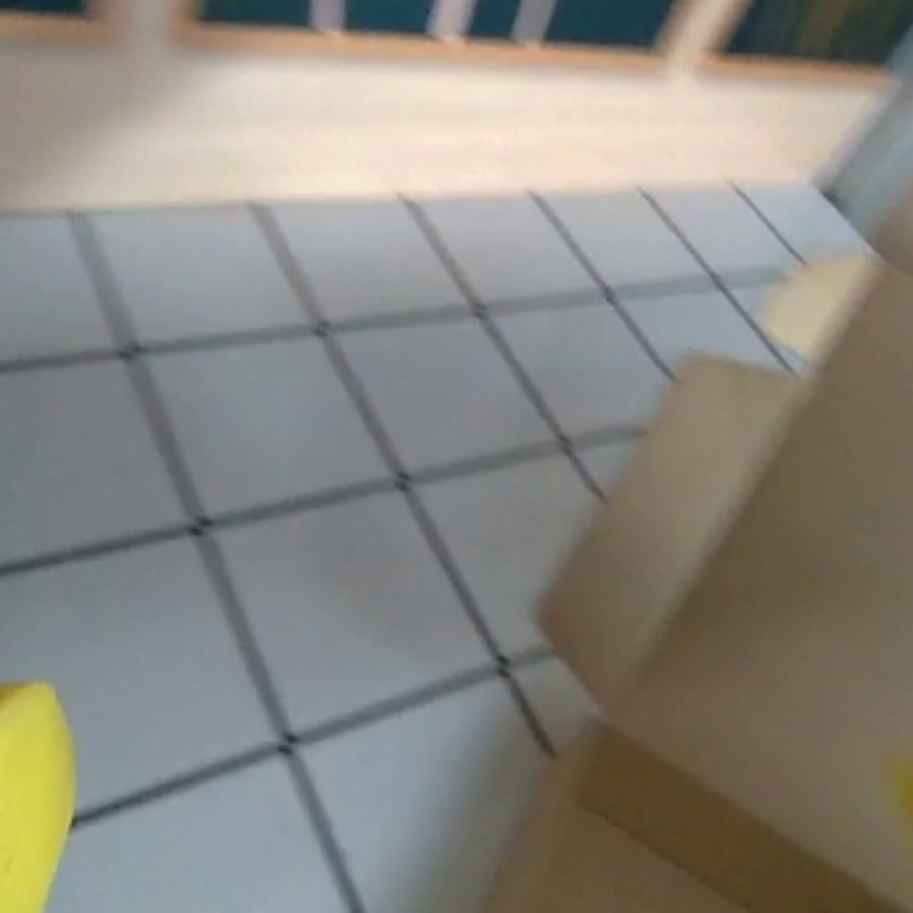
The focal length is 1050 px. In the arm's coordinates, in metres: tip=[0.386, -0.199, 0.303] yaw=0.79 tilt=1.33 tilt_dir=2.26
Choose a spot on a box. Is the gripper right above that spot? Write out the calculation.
Box: at (813, 562)
Going straight down, the gripper lands: below the image
Error right in the image ~ 0.192 m
Error up in the image ~ 0.193 m
Image right, in the arm's axes = (cos(yaw), sin(yaw)) = (cos(0.79), sin(0.79)) = (0.704, 0.710)
Image up, in the arm's axes = (-sin(yaw), cos(yaw)) = (-0.710, 0.704)
Move = error right * image right + error up * image up = 0.192 * (0.704, 0.710) + 0.193 * (-0.710, 0.704) = (-0.002, 0.272) m
Target = tip + move = (0.386, -0.199) + (-0.002, 0.272) = (0.384, 0.073) m
Distance to move = sqrt((-0.002)**2 + 0.272**2) = 0.272 m
Lined up (within 0.02 m)? 0.272 >= 0.02, so no
